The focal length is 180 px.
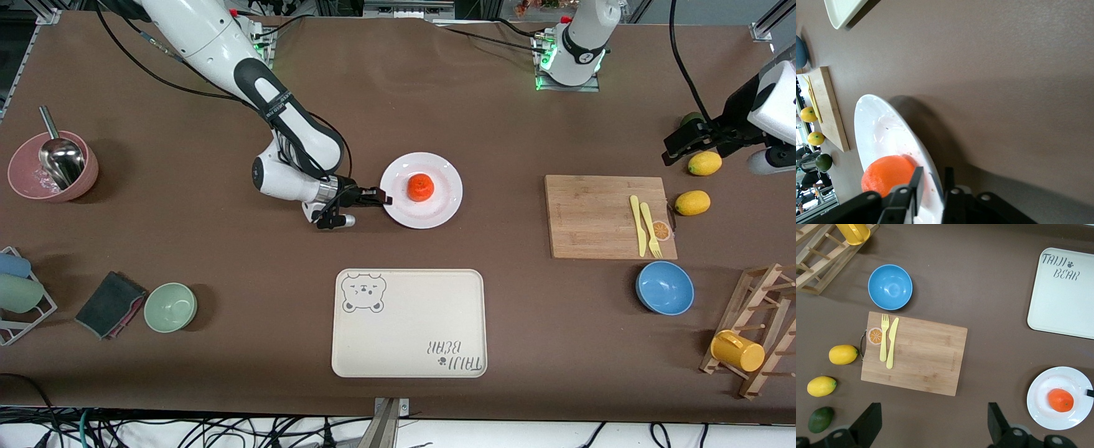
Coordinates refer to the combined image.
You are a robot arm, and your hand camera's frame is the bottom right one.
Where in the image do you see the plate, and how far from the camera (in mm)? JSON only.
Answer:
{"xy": [1043, 411], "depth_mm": 627}

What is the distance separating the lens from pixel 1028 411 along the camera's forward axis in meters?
0.639

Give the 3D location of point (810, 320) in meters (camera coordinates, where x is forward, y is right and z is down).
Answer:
(0.608, -0.462, -0.058)

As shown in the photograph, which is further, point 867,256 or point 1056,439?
point 867,256

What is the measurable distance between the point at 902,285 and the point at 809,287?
0.290 meters

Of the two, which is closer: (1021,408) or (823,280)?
(823,280)

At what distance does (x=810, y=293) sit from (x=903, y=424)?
535mm

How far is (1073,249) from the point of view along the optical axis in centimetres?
58.4

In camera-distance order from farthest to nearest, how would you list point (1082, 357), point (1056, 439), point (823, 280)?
point (1082, 357) > point (823, 280) > point (1056, 439)

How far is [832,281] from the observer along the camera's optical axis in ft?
1.956

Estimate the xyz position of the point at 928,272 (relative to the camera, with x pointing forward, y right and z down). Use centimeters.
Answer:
(59.3, -5.8, -21.6)

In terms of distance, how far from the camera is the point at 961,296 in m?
0.601

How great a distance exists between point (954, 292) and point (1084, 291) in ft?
1.418

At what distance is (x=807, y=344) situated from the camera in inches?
24.25

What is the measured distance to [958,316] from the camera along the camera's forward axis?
60.7 centimetres

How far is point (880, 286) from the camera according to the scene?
57.4 centimetres

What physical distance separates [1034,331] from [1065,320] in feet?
0.359

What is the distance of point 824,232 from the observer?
21.75 inches
